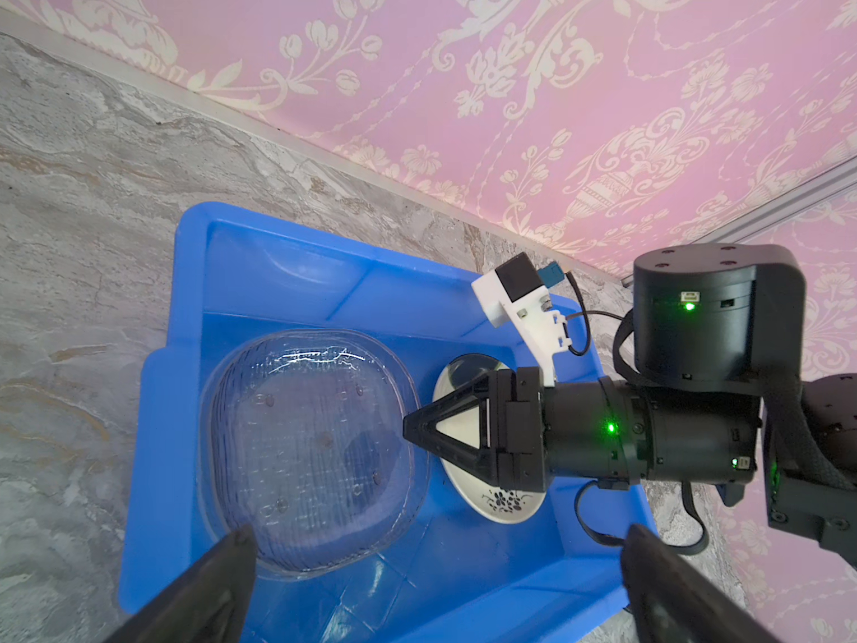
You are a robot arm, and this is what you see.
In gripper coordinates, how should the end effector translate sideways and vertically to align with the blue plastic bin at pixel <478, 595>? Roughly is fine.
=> 0.03 m to the right, 0.23 m down
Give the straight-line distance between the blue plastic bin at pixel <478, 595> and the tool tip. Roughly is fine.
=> 0.26 m
